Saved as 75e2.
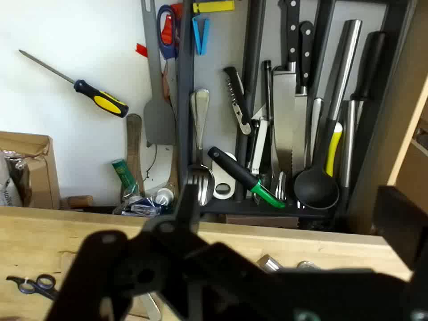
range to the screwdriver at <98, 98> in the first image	56.3 cm
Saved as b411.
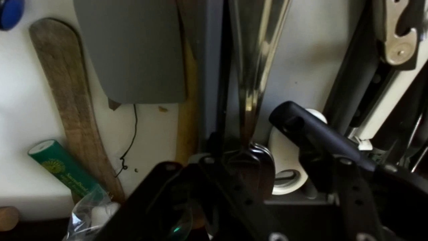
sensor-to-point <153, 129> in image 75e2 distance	59.7 cm
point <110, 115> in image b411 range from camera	18.3 cm
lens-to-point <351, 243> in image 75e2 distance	49.0 cm
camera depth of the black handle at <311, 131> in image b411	16.8 cm
